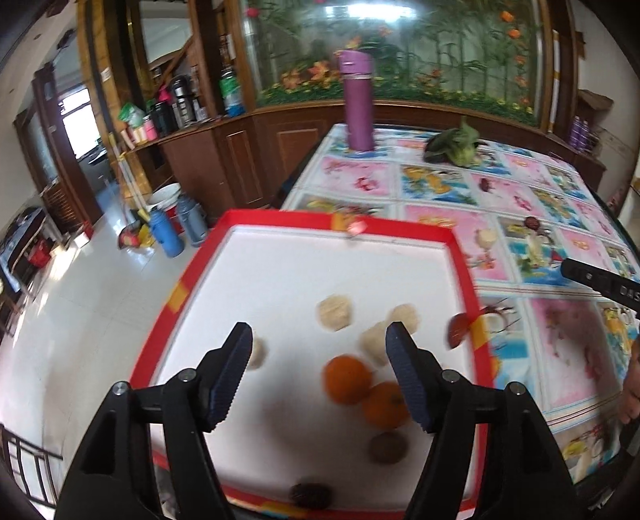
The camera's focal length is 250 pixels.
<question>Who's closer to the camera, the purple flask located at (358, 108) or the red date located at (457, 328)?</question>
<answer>red date</answer>
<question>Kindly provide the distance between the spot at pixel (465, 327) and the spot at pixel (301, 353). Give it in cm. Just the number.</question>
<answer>13.6</answer>
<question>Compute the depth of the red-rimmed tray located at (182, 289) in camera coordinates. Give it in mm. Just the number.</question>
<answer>202</answer>
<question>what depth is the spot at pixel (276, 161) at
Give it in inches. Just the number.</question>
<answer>55.5</answer>
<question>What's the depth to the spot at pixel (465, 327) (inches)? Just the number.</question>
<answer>6.9</answer>
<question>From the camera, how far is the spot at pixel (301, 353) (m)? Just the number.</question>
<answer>0.179</answer>
